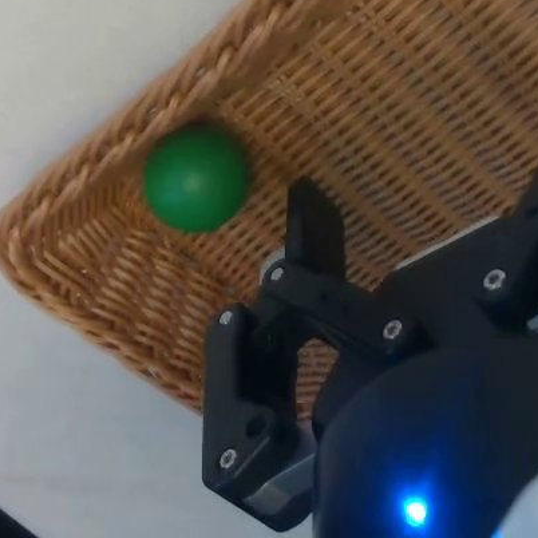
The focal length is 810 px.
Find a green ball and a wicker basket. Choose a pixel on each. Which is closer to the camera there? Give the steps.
Green ball: at (194, 175), depth ≈ 31.4 cm
Wicker basket: at (127, 297), depth ≈ 36.9 cm
Comparison: 31.4 < 36.9
Closer: green ball
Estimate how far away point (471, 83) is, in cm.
32.0
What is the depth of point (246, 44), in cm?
26.4
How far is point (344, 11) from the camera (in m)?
0.302
